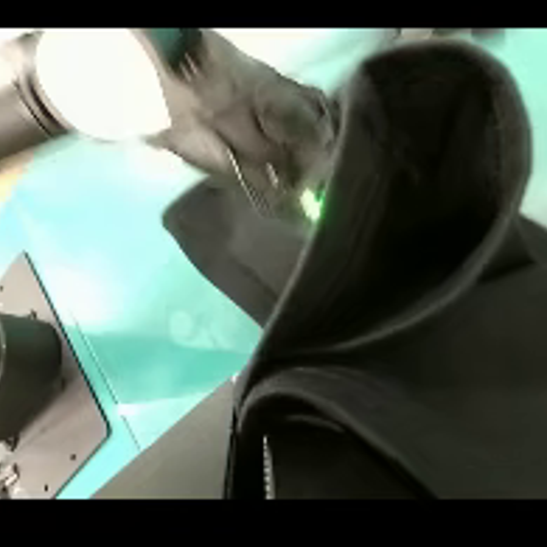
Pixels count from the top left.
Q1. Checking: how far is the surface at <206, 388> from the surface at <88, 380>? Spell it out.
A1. Sixteen centimetres

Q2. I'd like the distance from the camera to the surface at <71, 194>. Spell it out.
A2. Seventy-two centimetres

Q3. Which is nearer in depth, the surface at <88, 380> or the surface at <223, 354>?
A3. The surface at <223, 354>

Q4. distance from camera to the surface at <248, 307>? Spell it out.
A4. Fifty-three centimetres

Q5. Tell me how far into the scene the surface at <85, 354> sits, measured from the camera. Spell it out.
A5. Sixty-six centimetres

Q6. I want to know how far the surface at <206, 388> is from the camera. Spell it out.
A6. Fifty-six centimetres

